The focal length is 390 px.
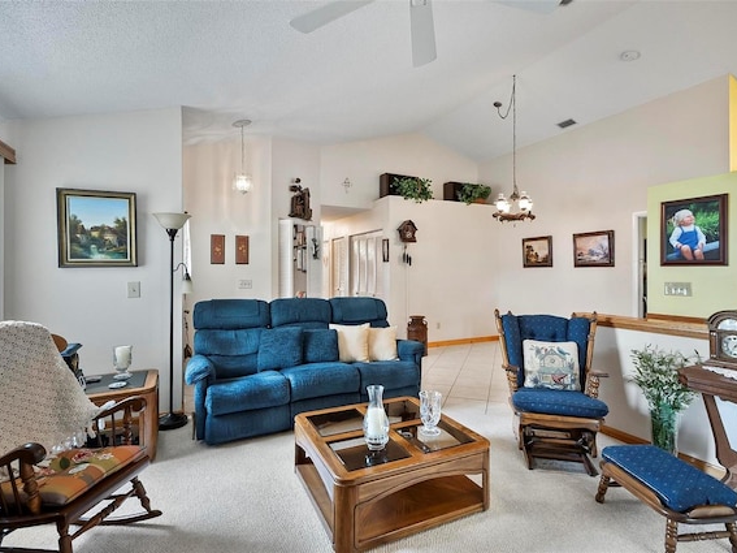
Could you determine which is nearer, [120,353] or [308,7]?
[308,7]

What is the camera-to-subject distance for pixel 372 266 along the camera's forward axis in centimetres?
709

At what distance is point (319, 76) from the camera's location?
3481 mm

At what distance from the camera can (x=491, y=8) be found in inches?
120

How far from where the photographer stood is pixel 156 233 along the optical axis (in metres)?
3.60

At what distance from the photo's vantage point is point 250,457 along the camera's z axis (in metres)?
2.77

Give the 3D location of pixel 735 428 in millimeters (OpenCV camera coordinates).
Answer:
(2254, 935, 2317)

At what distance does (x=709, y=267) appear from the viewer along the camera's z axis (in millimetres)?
4062

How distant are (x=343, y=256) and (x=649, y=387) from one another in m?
6.24

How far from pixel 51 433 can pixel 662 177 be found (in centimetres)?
661

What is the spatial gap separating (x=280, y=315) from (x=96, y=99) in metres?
2.30

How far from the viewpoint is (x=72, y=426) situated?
82.6 inches

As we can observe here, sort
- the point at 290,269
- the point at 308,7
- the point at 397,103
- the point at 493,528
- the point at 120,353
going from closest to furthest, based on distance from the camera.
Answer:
the point at 493,528 → the point at 308,7 → the point at 120,353 → the point at 397,103 → the point at 290,269

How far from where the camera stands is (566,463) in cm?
259

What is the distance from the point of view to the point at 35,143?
3.24 metres

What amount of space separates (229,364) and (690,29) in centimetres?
571

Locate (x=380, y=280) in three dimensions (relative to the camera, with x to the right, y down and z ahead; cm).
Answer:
(21, 7, 684)

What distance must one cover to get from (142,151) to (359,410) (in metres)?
2.98

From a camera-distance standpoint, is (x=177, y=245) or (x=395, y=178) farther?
(x=395, y=178)

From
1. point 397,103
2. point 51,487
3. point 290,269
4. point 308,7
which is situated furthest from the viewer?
point 290,269

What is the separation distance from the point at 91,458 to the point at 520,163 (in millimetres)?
7269

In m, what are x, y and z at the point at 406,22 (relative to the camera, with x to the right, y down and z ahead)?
(0.28, -1.89, 2.87)
